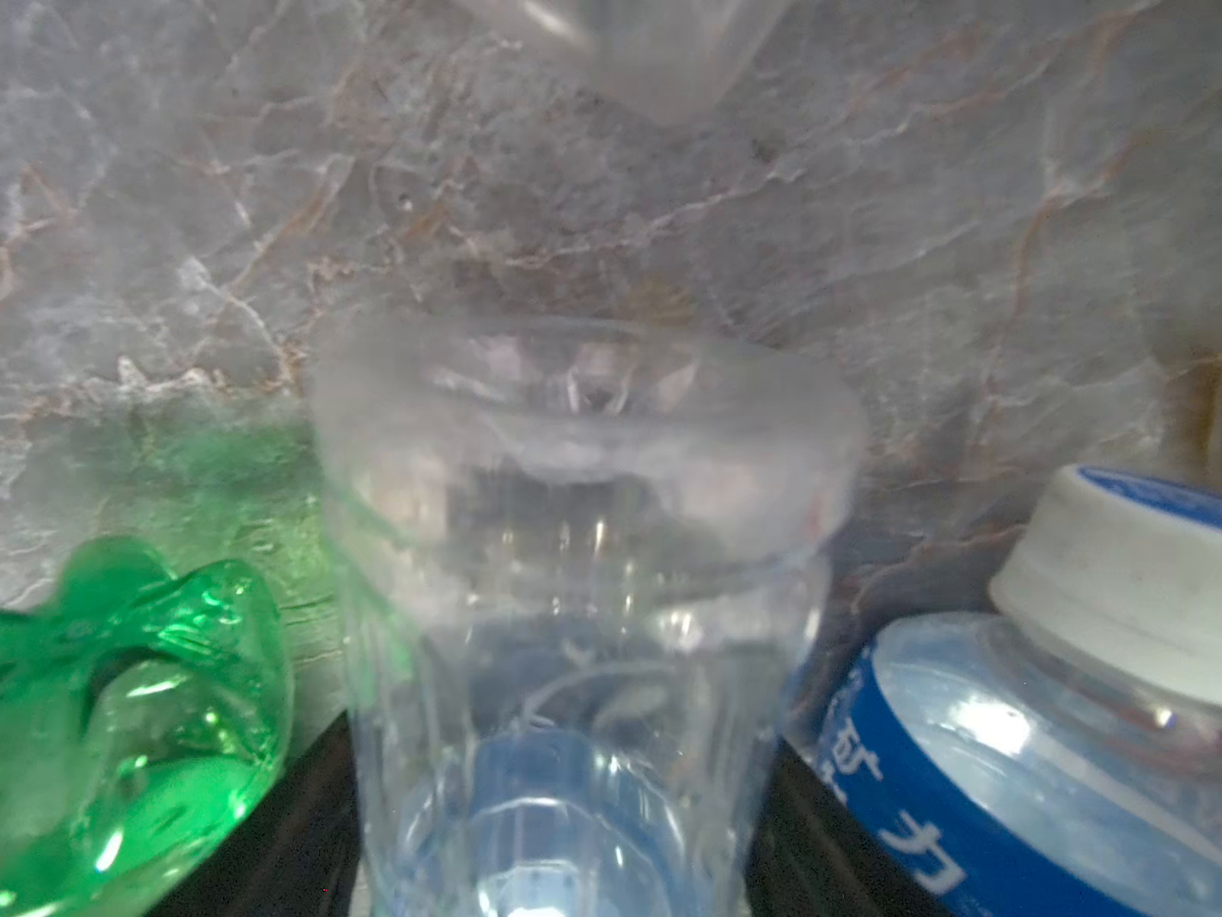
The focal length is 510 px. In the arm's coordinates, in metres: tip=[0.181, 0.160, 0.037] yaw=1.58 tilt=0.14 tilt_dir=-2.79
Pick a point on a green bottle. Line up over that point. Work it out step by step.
Green bottle: pixel (45, 715)
Where the gripper would land: (548, 627)
Gap right in the image ≈ -0.074 m
Gap up in the image ≈ 0.018 m (measured parallel to the ground, though from here the point appears below the landing spot)
Image right, in the arm's axes = (cos(yaw), sin(yaw)) = (cos(1.58), sin(1.58)) = (-0.009, 1.000)
Image up, in the arm's axes = (-sin(yaw), cos(yaw)) = (-1.000, -0.009)
Move = gap right × image right + gap up × image up = -0.074 × (-0.009, 1.000) + 0.018 × (-1.000, -0.009) = (-0.017, -0.074) m
Goal = tip + move = (0.181, 0.160) + (-0.017, -0.074) = (0.164, 0.086) m
Length of the move = √((-0.017)² + (-0.074)²) = 0.076 m
Lined up before moving (within 0.02 m)? 0.076 ≥ 0.02, so no
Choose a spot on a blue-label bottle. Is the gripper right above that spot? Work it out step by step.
Blue-label bottle: pixel (997, 755)
Where the gripper would land: (548, 627)
Gap right in the image ≈ 0.068 m
Gap up in the image ≈ 0.011 m (measured parallel to the ground, though from here the point appears below the landing spot)
Image right, in the arm's axes = (cos(yaw), sin(yaw)) = (cos(1.58), sin(1.58)) = (-0.009, 1.000)
Image up, in the arm's axes = (-sin(yaw), cos(yaw)) = (-1.000, -0.009)
Move = gap right × image right + gap up × image up = 0.068 × (-0.009, 1.000) + 0.011 × (-1.000, -0.009) = (-0.012, 0.068) m
Goal = tip + move = (0.181, 0.160) + (-0.012, 0.068) = (0.169, 0.228) m
Length of the move = √((-0.012)² + 0.068²) = 0.069 m
Lined up (within 0.02 m)? 0.069 ≥ 0.02, so no
